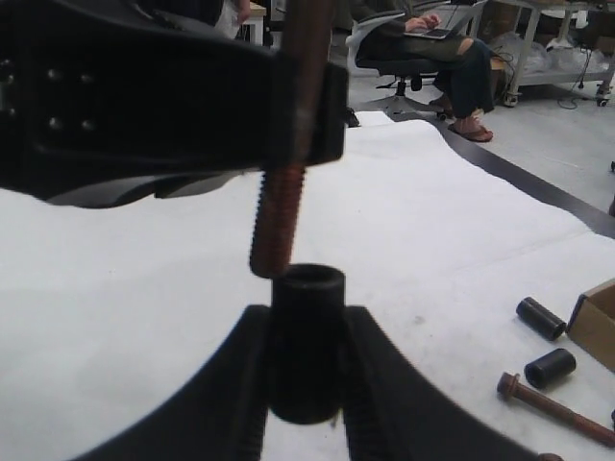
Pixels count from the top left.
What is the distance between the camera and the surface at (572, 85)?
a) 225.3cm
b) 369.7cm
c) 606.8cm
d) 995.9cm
b
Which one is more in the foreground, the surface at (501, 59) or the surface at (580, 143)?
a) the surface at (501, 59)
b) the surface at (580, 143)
b
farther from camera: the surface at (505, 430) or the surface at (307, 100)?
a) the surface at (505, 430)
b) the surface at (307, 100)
a
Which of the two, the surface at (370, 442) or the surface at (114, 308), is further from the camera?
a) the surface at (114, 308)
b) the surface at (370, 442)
a
